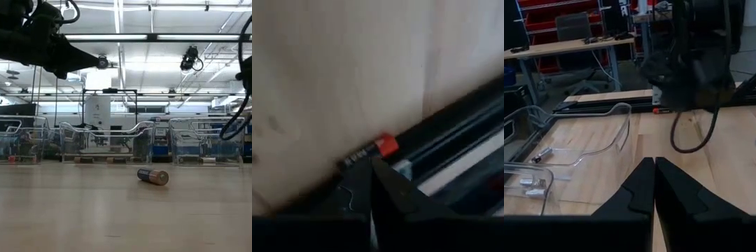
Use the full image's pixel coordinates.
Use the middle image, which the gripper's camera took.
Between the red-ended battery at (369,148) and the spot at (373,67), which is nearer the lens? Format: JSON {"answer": "spot at (373,67)"}
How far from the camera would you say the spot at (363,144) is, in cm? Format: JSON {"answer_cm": 17.6}
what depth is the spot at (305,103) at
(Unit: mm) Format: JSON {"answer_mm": 122}
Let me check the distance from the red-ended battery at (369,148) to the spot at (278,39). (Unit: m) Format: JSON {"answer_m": 0.107}
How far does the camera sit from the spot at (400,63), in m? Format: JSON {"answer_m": 0.145}
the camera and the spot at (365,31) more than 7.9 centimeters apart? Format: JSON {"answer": true}
